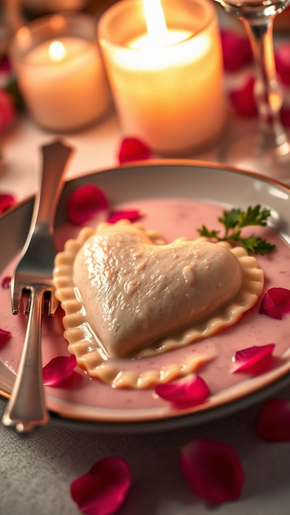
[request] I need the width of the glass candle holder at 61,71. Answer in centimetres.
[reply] approximately 6.4 centimeters
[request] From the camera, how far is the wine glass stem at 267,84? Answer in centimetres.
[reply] approximately 61.9 centimeters
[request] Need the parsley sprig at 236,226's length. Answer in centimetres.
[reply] approximately 4.4 centimeters
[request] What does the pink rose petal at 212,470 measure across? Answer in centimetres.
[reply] approximately 3.5 centimeters
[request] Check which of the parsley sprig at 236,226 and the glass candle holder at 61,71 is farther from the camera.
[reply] the glass candle holder
